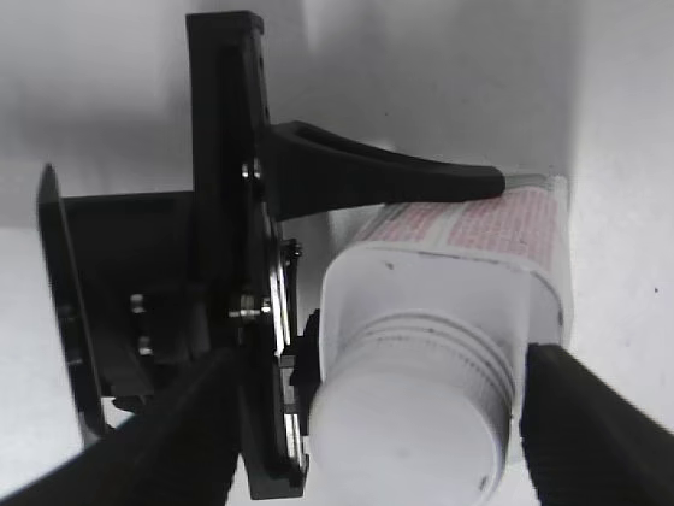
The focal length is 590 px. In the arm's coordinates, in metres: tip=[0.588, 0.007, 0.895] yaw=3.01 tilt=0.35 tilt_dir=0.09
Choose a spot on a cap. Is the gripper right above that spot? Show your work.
Cap: at (411, 440)
Where the gripper would land: (382, 391)
Error right in the image ~ 0.011 m
Error up in the image ~ 0.003 m
Image right, in the arm's axes = (cos(yaw), sin(yaw)) = (cos(3.01), sin(3.01)) = (-0.991, 0.131)
Image up, in the arm's axes = (-sin(yaw), cos(yaw)) = (-0.131, -0.991)
Move = error right * image right + error up * image up = 0.011 * (-0.991, 0.131) + 0.003 * (-0.131, -0.991) = (-0.011, -0.002) m
Target = tip + move = (0.588, 0.007) + (-0.011, -0.002) = (0.577, 0.005) m
Distance to move = sqrt((-0.011)**2 + (-0.002)**2) = 0.011 m
Lined up (within 0.02 m)? 0.011 < 0.02, so yes
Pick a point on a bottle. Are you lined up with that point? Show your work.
Bottle: at (463, 258)
Where the gripper would land: (382, 391)
Error right in the image ~ 0.012 m
Error up in the image ~ 0.023 m
Image right, in the arm's axes = (cos(yaw), sin(yaw)) = (cos(3.01), sin(3.01)) = (-0.991, 0.131)
Image up, in the arm's axes = (-sin(yaw), cos(yaw)) = (-0.131, -0.991)
Move = error right * image right + error up * image up = 0.012 * (-0.991, 0.131) + 0.023 * (-0.131, -0.991) = (-0.015, -0.021) m
Target = tip + move = (0.588, 0.007) + (-0.015, -0.021) = (0.573, -0.014) m
Distance to move = sqrt((-0.015)**2 + (-0.021)**2) = 0.026 m
Lined up (within 0.02 m)? 0.026 >= 0.02, so no
